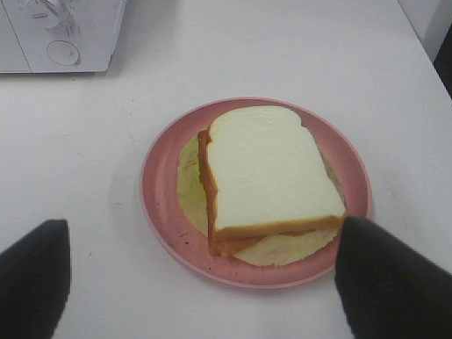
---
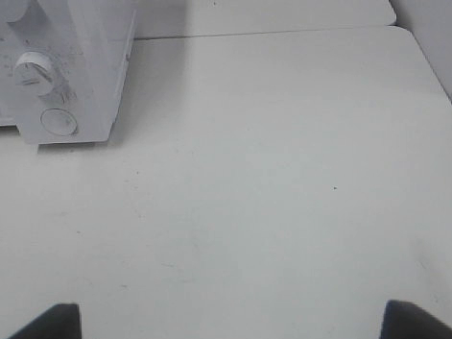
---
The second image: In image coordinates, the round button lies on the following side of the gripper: left.
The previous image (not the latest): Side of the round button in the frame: left.
